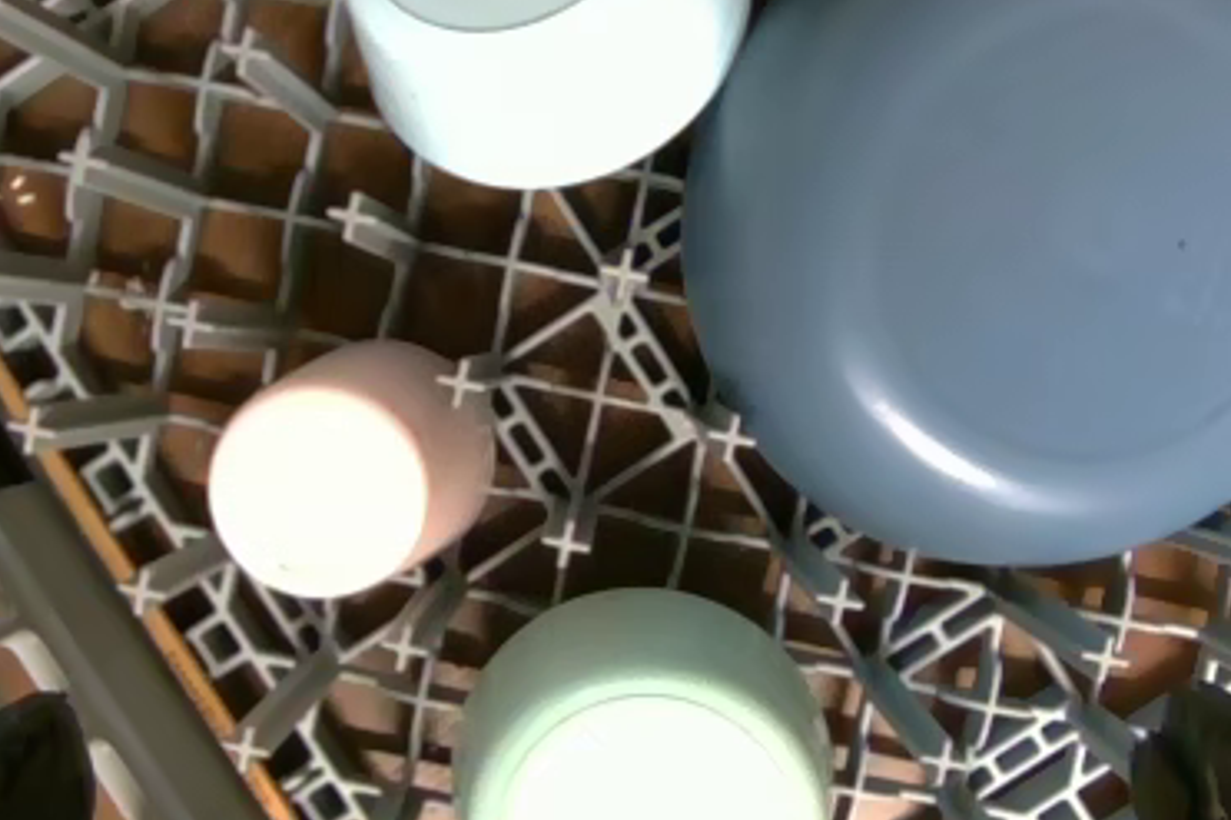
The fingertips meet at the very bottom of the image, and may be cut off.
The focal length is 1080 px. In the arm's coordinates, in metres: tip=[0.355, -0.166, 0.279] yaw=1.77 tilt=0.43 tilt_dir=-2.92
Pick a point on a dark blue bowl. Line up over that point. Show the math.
Dark blue bowl: pixel (1040, 210)
Where the gripper would land: (610, 492)
Offset right in the picture ≈ 0.110 m
Offset up in the picture ≈ 0.081 m
Picture right, in the arm's axes = (cos(yaw), sin(yaw)) = (cos(1.77), sin(1.77)) = (-0.198, 0.980)
Picture up, in the arm's axes = (-sin(yaw), cos(yaw)) = (-0.980, -0.198)
Move = offset right × picture right + offset up × picture up = 0.110 × (-0.198, 0.980) + 0.081 × (-0.980, -0.198) = (-0.101, 0.092) m
Target = tip + move = (0.355, -0.166) + (-0.101, 0.092) = (0.254, -0.074) m
Distance to move = √((-0.101)² + 0.092²) = 0.137 m
Lined up before moving (within 0.02 m)? 0.137 ≥ 0.02, so no
